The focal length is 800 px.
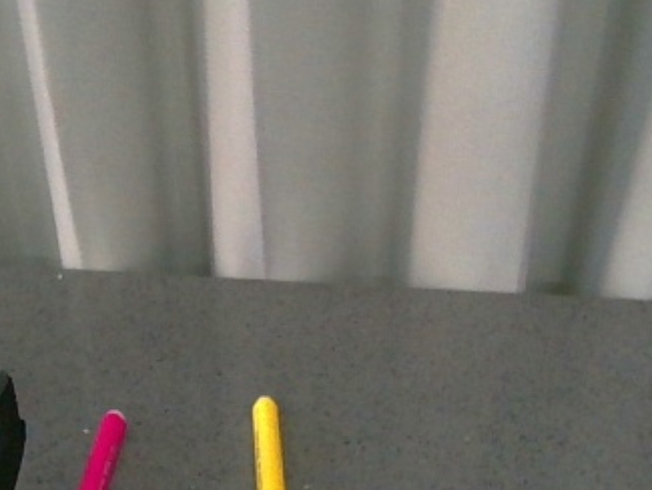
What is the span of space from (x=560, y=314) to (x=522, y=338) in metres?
0.048

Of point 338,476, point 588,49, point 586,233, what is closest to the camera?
point 338,476

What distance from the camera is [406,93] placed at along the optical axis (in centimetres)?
60.5

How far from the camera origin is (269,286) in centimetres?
64.5

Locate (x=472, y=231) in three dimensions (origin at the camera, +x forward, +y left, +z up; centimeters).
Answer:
(62.8, -11.2, 1.0)

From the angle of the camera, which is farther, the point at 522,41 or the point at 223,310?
the point at 223,310

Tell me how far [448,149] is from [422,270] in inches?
4.49

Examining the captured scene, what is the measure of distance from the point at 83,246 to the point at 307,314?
0.197m

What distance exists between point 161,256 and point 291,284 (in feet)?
0.424

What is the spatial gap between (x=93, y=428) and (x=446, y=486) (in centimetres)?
21.9

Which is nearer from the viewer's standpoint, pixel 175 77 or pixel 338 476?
pixel 338 476

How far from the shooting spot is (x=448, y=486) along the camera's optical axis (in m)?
0.468

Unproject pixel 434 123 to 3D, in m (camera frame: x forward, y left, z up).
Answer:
(0.588, -0.078, 0.089)

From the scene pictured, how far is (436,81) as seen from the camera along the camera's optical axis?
0.570 meters

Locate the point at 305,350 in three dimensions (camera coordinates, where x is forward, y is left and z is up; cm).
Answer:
(57.6, 1.5, -7.5)

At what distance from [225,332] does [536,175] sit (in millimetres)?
257

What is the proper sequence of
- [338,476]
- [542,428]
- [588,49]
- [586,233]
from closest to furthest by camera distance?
[338,476], [542,428], [588,49], [586,233]

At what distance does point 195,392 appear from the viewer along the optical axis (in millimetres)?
530

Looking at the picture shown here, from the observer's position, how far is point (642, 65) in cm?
57.9

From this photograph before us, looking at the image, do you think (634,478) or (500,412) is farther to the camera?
(500,412)

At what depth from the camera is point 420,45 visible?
22.56 inches

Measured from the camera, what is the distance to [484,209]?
2.020ft

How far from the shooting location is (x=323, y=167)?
61.8 cm
